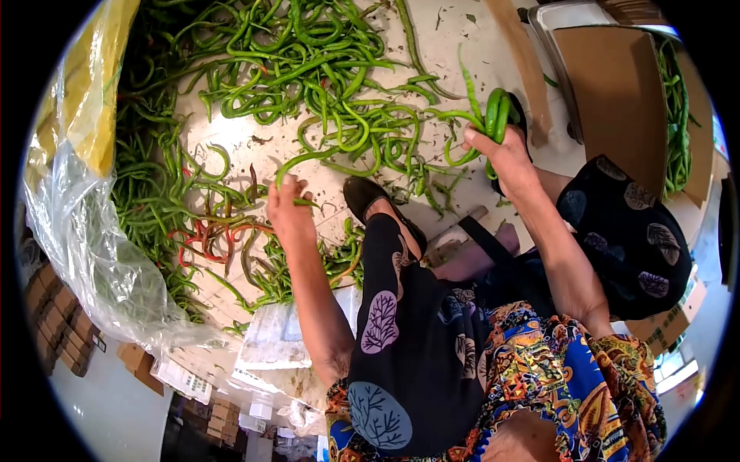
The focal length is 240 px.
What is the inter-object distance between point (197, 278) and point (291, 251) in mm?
588

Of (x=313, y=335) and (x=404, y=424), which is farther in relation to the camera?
(x=313, y=335)

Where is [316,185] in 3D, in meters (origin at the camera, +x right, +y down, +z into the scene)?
(-0.131, -0.105, 0.493)

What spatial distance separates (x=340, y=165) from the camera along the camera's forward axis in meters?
0.462

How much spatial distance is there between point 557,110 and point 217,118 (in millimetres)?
784

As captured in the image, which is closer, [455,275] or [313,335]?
[313,335]

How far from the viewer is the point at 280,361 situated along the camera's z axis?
1.661 ft

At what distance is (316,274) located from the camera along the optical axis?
363 mm

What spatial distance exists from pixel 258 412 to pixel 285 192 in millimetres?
2592

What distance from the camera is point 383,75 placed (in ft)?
1.221

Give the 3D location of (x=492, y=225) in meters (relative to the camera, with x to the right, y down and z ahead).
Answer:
(0.291, -0.020, 0.549)

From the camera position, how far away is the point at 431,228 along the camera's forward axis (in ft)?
1.817

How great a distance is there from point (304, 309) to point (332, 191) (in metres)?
0.264

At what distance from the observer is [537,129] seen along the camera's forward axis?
1.380ft

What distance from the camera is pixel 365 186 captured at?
47.8cm

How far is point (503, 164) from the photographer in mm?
249

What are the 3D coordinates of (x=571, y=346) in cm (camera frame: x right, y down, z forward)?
(20.5, 11.9, 16.3)

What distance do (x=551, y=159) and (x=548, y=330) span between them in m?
0.459

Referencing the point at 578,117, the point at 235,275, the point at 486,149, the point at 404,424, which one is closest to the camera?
the point at 404,424

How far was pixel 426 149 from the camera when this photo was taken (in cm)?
45.8

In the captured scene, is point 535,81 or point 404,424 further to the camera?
point 535,81

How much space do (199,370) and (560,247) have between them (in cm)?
228.5

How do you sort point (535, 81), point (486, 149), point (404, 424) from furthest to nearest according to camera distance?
point (535, 81) > point (486, 149) > point (404, 424)
